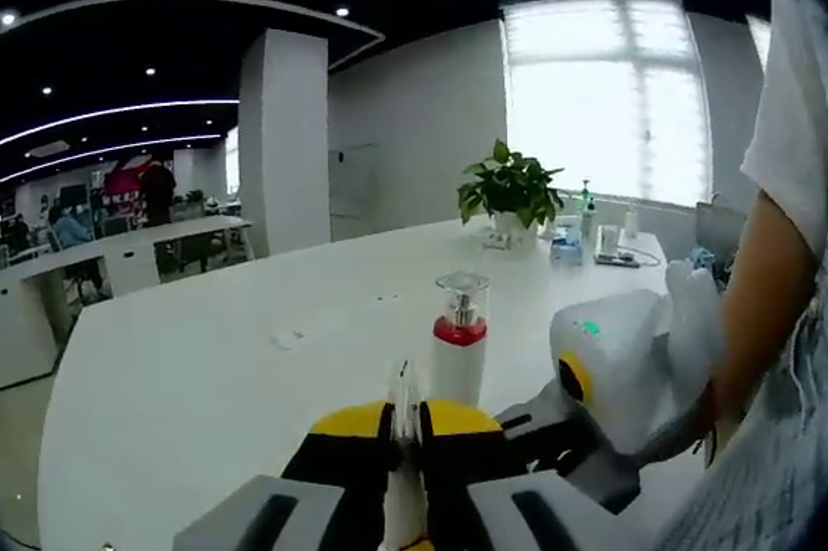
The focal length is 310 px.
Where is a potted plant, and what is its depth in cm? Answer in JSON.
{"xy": [511, 188], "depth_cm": 98.1}
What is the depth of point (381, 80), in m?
3.021
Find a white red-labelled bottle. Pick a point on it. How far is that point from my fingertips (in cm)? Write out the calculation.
Where the fingertips would meet: pixel (392, 379), depth: about 12.4 cm
White red-labelled bottle: pixel (459, 357), depth: about 24.0 cm
Ahead = object depth - fingertip depth = 24.0 - 12.4 = 11.6 cm
Right of the fingertips: about 5.2 cm
Down from the fingertips: about 2.8 cm
Straight-line distance = sqrt(ahead^2 + right^2 + down^2) = sqrt(11.6^2 + 5.2^2 + 2.8^2) = 13.0 cm
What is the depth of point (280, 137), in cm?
248.1
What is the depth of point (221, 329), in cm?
49.1
